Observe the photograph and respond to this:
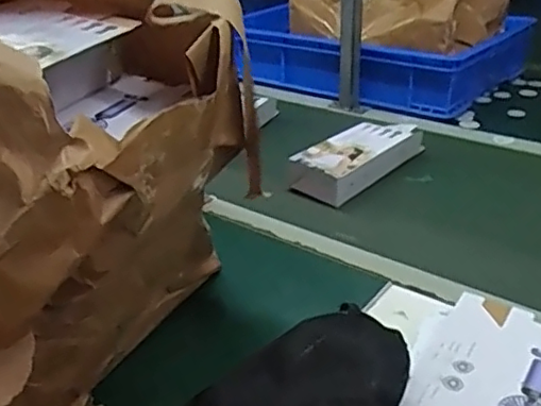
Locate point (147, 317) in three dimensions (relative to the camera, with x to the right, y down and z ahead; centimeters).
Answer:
(-13.3, 12.3, 68.3)

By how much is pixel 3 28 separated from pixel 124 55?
12.5 centimetres

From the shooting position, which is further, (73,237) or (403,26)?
(403,26)

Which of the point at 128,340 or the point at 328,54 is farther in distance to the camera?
the point at 328,54

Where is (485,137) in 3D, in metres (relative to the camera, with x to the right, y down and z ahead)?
(0.357, -0.110, 1.099)

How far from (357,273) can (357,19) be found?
0.561 m

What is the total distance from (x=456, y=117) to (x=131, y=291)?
0.758 m

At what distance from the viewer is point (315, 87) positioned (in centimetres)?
131.5

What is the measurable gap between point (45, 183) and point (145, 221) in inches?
5.50

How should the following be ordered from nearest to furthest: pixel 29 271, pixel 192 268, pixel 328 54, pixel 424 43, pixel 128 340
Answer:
1. pixel 29 271
2. pixel 128 340
3. pixel 192 268
4. pixel 424 43
5. pixel 328 54

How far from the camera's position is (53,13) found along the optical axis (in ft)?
2.176

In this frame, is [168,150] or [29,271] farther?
[168,150]

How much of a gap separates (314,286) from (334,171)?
211mm

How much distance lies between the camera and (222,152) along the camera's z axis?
658mm

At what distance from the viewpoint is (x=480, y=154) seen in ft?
3.458

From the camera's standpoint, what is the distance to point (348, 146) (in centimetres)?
97.5

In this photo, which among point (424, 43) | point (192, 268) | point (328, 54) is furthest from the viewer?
point (328, 54)

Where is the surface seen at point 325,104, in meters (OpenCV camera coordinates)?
(0.105, -0.189, 1.242)

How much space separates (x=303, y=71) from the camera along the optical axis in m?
1.295

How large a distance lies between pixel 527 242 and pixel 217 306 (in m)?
0.501

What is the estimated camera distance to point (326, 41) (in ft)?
4.036

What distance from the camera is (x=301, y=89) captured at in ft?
4.148

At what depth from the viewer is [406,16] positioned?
118.0cm
